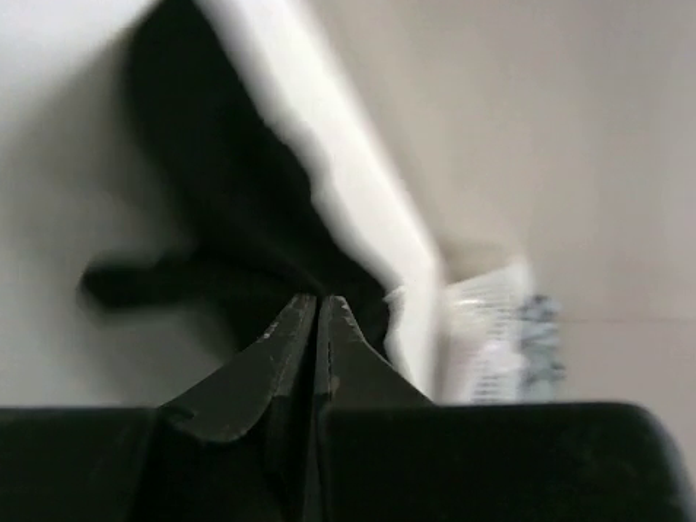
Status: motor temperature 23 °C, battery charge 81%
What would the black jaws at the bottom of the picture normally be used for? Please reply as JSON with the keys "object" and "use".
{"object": "gripper jaws", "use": "grasping and holding objects"}
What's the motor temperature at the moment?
23 °C
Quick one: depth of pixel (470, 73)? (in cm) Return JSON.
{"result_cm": 55.4}
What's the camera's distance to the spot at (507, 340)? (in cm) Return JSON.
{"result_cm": 76.6}
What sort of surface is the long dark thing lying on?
It is on a plain, pale surface that looks white or light grey.
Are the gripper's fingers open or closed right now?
Closed, or very nearly so
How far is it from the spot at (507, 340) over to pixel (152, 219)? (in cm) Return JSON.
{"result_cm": 56.6}
